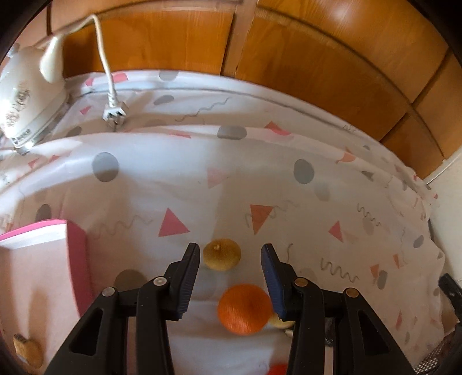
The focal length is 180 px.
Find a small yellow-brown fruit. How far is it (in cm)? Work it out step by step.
Pixel: (221, 254)
Opposite edges: (221, 238), (221, 271)
Apparent span = 271 - 238 = 33 px
Real span ~ 2.5 cm
Depth = focal length * real span / apparent span = 180 * 2.5 / 33 = 13.6 cm
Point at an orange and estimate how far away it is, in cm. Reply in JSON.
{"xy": [244, 309], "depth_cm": 9.9}
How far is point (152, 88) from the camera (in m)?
0.221
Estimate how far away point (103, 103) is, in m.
0.195
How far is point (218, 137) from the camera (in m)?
0.170
